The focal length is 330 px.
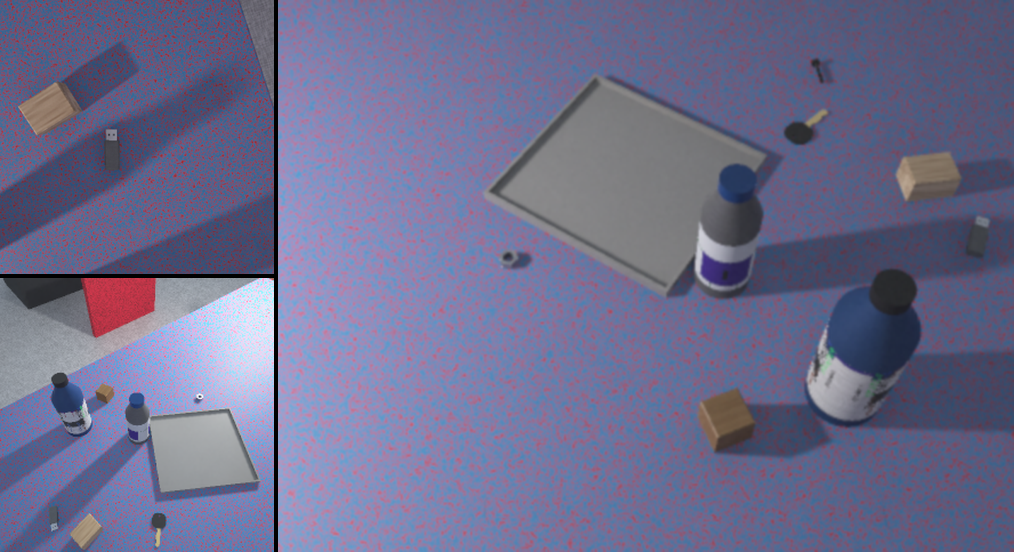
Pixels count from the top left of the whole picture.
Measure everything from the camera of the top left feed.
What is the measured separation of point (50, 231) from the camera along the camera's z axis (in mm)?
387

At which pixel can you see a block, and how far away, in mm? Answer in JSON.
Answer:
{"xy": [50, 108], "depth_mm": 345}

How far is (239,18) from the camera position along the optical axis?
35.1 cm

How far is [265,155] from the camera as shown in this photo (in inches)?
14.07

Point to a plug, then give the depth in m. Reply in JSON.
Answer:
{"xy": [112, 150], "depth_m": 0.364}

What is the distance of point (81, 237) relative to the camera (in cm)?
38.4

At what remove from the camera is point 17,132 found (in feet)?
1.251

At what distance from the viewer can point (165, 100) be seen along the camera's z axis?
36.4 centimetres
